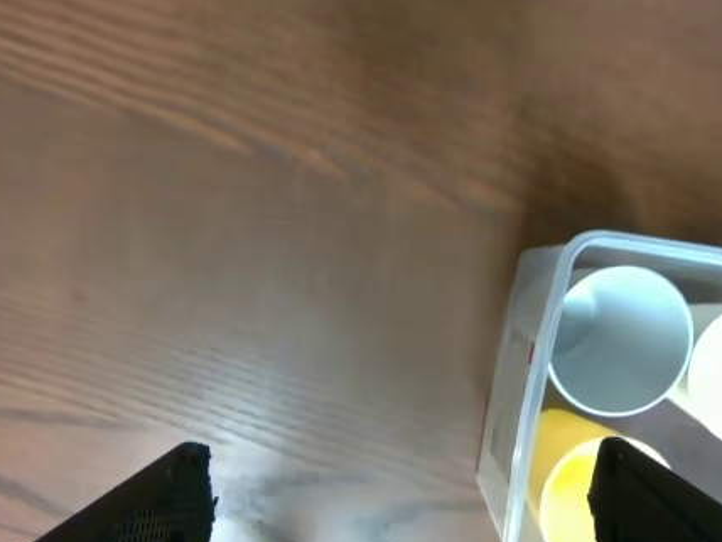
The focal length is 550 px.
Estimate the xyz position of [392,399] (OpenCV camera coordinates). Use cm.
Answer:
(2.1, 8.3, 35.6)

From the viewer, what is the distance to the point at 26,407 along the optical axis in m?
0.344

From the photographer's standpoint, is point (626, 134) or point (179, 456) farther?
point (626, 134)

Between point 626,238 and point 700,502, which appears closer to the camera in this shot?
point 700,502

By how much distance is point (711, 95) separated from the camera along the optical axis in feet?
1.154

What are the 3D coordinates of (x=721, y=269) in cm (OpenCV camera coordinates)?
(24.2, -0.1, 35.2)

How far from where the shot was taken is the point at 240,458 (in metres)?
0.353

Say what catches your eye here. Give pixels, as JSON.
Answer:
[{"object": "container", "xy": [517, 392]}]

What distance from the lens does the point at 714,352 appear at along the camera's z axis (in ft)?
0.921

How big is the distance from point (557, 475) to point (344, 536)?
15.8 centimetres

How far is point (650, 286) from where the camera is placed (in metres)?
0.280

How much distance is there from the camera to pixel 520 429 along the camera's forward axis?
0.850 ft

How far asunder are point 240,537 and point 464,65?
33.5 centimetres

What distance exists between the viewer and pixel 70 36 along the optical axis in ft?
1.087

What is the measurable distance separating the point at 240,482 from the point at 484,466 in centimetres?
15.7

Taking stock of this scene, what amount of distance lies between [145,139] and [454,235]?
0.651 ft

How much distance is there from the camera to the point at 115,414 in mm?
347

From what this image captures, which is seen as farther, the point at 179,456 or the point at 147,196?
the point at 147,196
